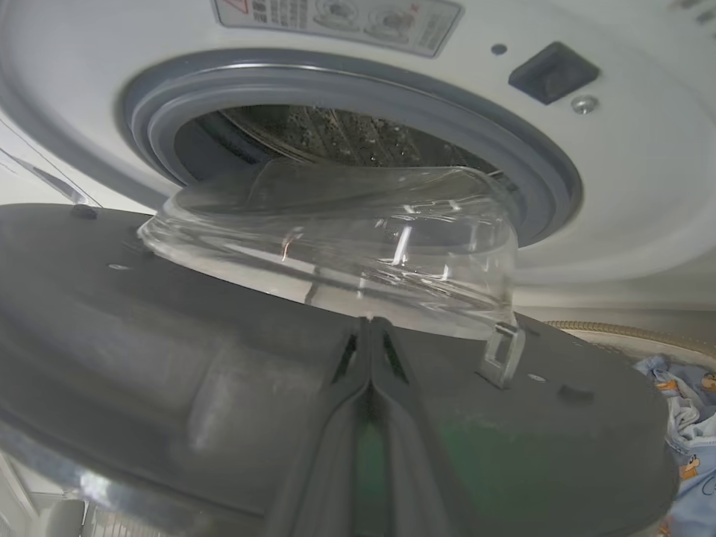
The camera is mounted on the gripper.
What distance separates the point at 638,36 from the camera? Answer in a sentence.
The distance between the camera and the point at 638,36 comes out to 128 mm.
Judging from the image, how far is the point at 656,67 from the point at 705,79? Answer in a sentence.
Measured point to point, the point at 656,67 and the point at 705,79 are 20 mm apart.
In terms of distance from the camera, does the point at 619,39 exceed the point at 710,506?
No
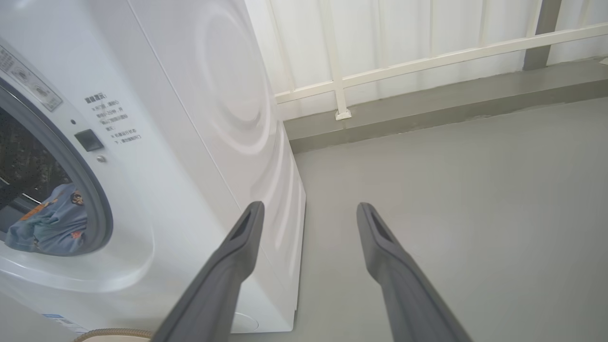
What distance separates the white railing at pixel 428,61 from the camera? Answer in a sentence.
The distance between the camera and the white railing at pixel 428,61 comes out to 1011 mm.
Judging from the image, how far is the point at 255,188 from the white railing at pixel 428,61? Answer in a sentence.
Measured point to point, the point at 255,188 and the white railing at pixel 428,61 are 987 mm apart.
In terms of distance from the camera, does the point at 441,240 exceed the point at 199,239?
Yes
